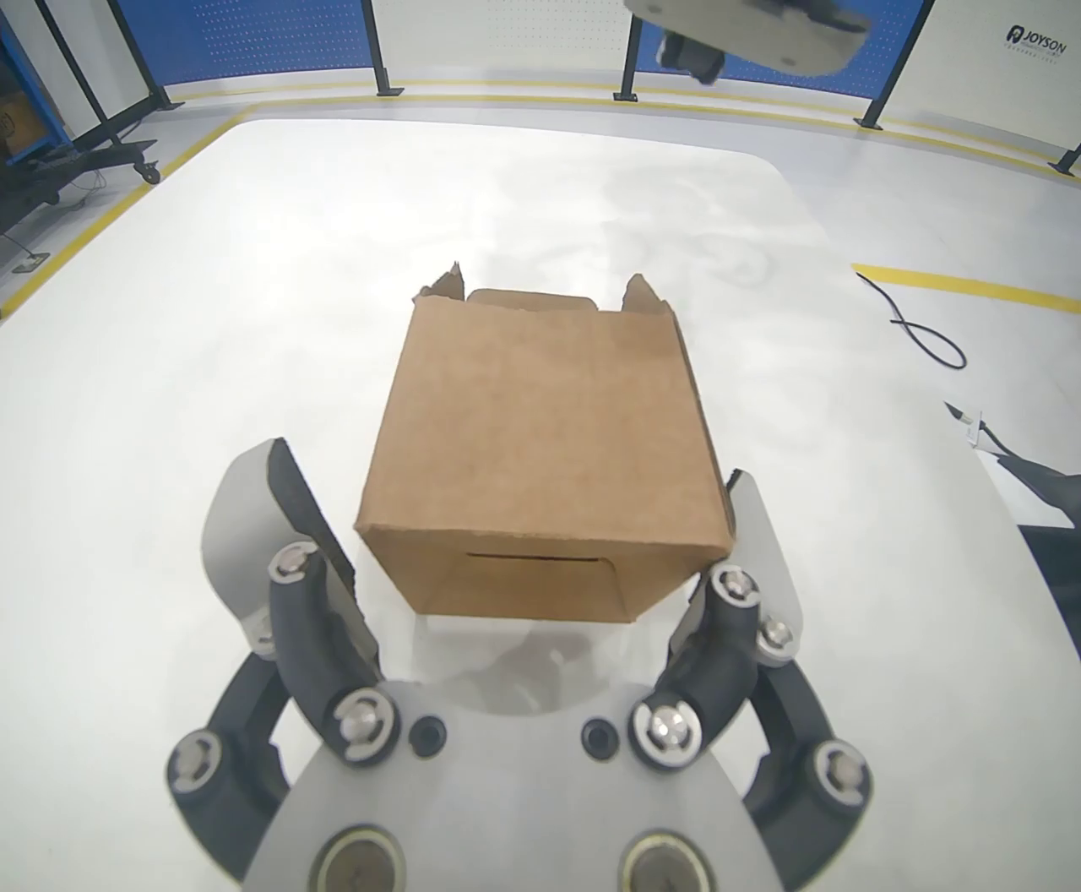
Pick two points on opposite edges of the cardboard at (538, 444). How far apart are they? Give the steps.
True size ≈ 7.7 cm
Opposite edges: (378, 435), (713, 454)
Size in pixels = √((713 − 378)² + (454 − 435)²) = 336 px
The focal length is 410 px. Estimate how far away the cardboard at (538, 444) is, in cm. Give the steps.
Distance from the camera = focal length × true size ÷ size in pixels = 410 × 7.7 ÷ 336 = 9.4 cm
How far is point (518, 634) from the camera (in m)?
0.15
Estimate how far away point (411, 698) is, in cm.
6.1
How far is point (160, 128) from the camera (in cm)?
219.6
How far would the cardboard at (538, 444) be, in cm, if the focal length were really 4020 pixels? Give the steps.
Distance from the camera = focal length × true size ÷ size in pixels = 4020 × 7.7 ÷ 336 = 92.1 cm
